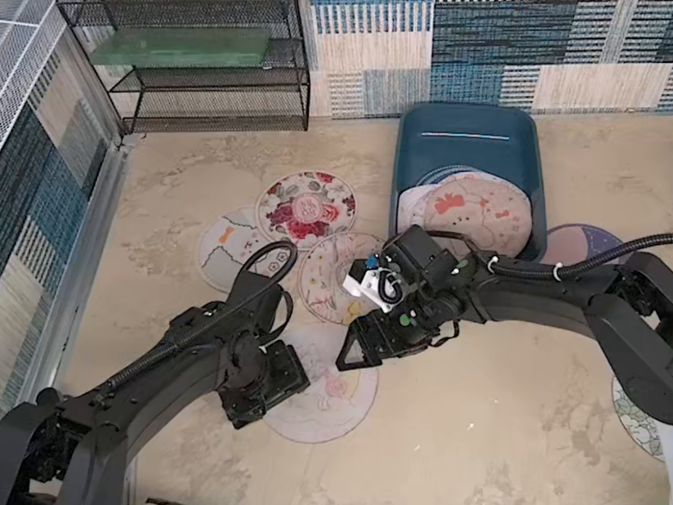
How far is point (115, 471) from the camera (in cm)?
44.0
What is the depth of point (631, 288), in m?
0.57
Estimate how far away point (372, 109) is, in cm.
125.1
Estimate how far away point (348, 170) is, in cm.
115.9
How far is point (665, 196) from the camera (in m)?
1.12
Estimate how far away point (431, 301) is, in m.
0.75
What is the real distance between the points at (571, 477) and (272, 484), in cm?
39.7
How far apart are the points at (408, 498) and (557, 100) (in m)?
0.79
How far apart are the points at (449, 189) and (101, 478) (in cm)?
76.6
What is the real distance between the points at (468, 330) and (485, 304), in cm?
28.3
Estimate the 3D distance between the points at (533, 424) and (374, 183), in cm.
48.6
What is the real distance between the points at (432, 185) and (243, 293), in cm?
46.9
